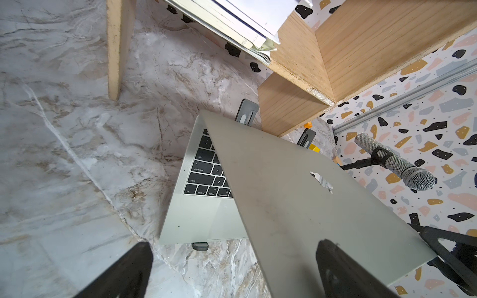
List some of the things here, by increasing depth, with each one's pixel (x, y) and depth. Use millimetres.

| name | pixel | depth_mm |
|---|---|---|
| paper stack | [252, 26] | 176 |
| wooden shelf | [121, 14] | 185 |
| wooden shelf | [363, 43] | 312 |
| silver microphone | [415, 178] | 387 |

